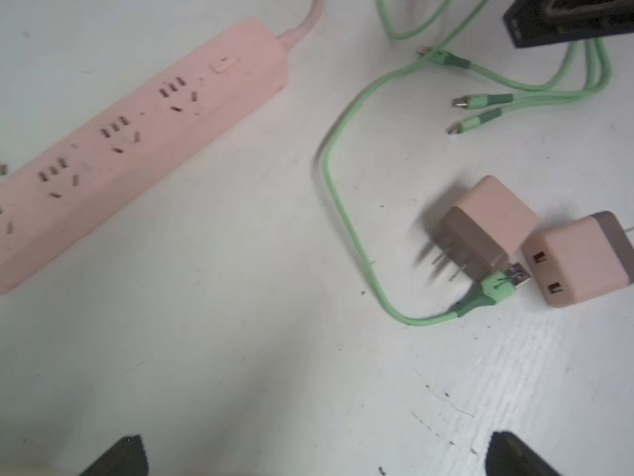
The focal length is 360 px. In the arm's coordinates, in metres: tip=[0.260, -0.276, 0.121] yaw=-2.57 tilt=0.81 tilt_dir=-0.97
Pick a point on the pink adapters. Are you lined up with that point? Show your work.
Pink adapters: at (487, 225)
Where the gripper would land if lowered straight down: (326, 415)
Gap right in the picture ≈ 0.094 m
Gap up in the picture ≈ 0.096 m
Picture right, in the arm's axes = (cos(yaw), sin(yaw)) = (cos(-2.57), sin(-2.57)) = (-0.841, -0.541)
Picture up, in the arm's axes = (-sin(yaw), cos(yaw)) = (0.541, -0.841)
Move = gap right × picture right + gap up × picture up = 0.094 × (-0.841, -0.541) + 0.096 × (0.541, -0.841) = (-0.027, -0.132) m
New position = tip + move = (0.260, -0.276) + (-0.027, -0.132) = (0.233, -0.408) m
Distance to move = √((-0.027)² + (-0.132)²) = 0.135 m
Lined up (within 0.02 m)? 0.135 ≥ 0.02, so no
